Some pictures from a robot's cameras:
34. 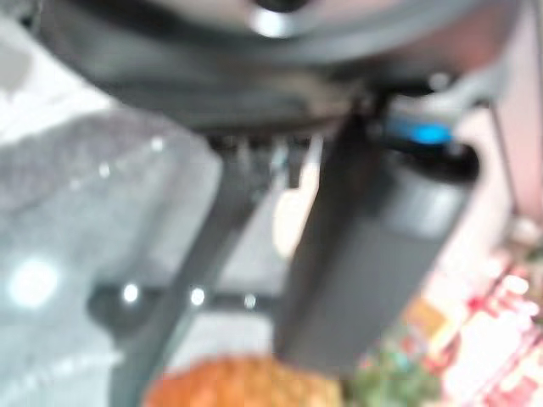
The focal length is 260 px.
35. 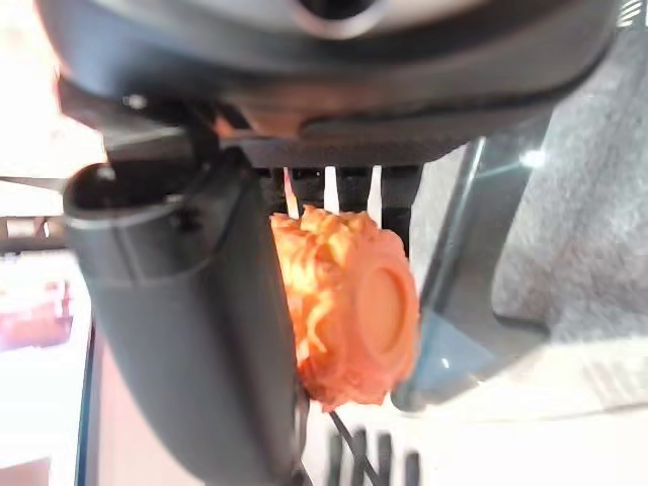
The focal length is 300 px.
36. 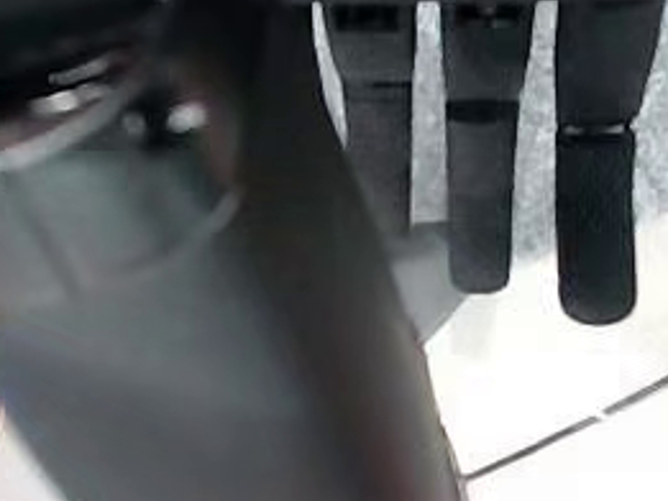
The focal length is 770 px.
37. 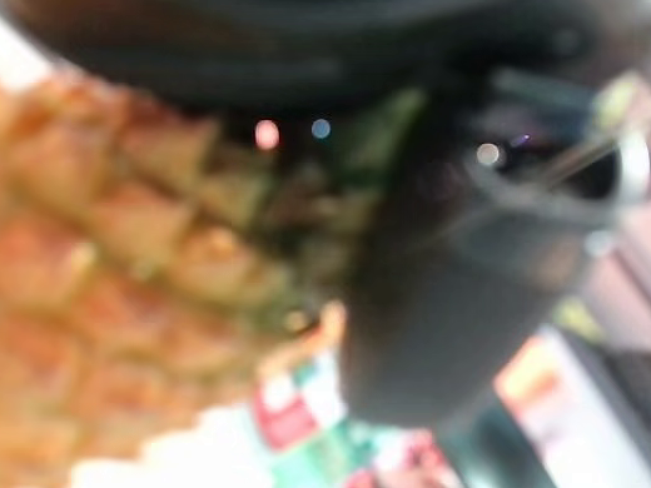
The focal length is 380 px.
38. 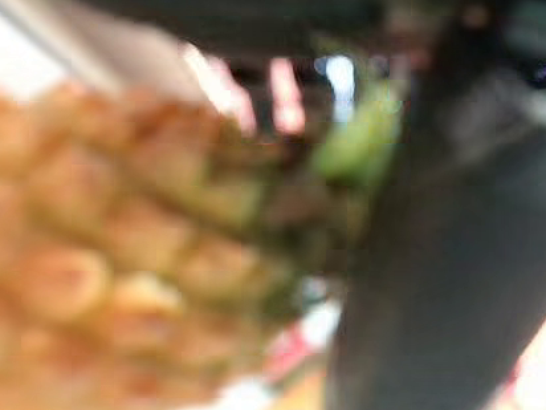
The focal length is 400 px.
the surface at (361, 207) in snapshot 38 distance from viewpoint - 8.7cm.
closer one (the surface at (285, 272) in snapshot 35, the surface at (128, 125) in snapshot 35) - The surface at (128, 125) in snapshot 35.
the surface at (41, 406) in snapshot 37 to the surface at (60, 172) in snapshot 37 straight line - 4.2cm.
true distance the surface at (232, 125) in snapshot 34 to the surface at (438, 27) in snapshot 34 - 4.8cm.
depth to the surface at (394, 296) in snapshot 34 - 7.0cm.
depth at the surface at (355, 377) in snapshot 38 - 7.8cm.
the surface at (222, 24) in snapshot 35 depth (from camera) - 3.6cm.
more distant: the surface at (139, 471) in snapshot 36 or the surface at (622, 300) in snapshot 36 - The surface at (622, 300) in snapshot 36.
